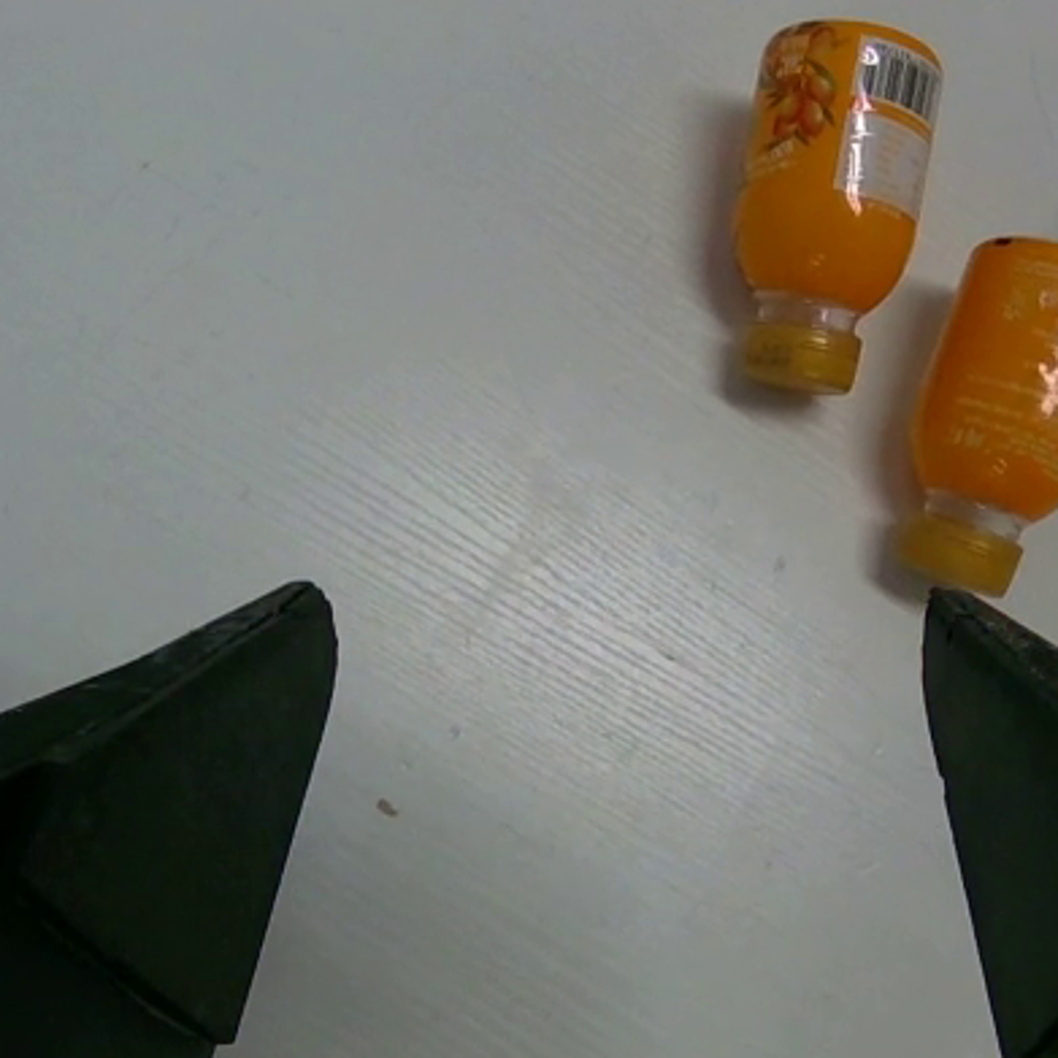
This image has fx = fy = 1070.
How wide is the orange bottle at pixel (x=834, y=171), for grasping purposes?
~2.3 in

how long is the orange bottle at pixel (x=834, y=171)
~4.7 in

